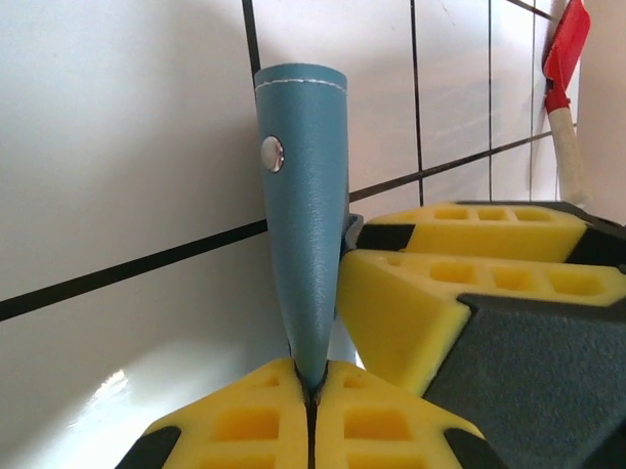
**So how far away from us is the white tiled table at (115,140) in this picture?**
It's 9.3 cm away.

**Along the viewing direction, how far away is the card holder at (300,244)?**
It's about 7.5 cm away.

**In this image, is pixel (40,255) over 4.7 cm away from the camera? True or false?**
True.

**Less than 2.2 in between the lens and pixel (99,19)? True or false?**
False.

